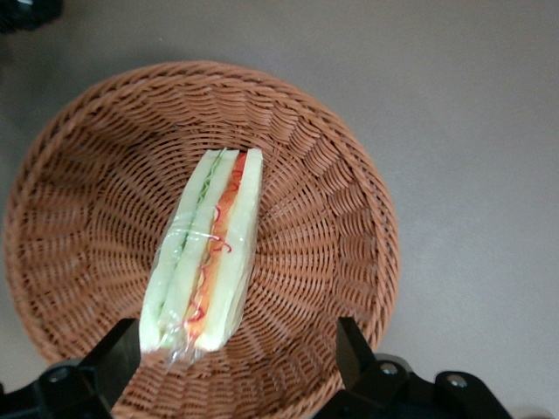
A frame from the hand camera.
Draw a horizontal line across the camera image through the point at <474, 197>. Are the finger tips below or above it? The finger tips appear below the point at <474, 197> in the camera image.
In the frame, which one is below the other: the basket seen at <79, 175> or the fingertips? In the frame, the fingertips are below the basket seen at <79, 175>.
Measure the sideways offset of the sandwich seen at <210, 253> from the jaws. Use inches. 1.2 inches to the left to line up with the sandwich seen at <210, 253>.
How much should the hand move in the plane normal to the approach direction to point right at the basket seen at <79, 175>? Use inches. To center the basket seen at <79, 175> on the tool axis, the gripper moves 5.7 inches to the left and 2.6 inches up.
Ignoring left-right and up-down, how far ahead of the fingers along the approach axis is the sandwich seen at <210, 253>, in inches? Looks like 1.8 inches.
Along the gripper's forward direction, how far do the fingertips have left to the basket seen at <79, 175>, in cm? Roughly 11.3 centimetres.
